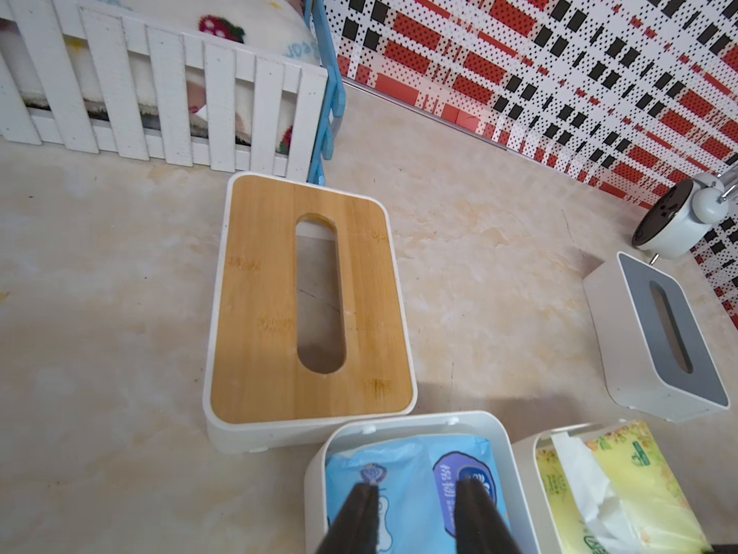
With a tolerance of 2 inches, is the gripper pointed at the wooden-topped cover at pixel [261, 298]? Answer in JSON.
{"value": false}
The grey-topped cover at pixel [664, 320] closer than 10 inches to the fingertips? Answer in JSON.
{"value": false}
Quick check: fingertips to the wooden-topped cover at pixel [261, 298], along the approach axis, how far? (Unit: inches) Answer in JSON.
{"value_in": 5.1}
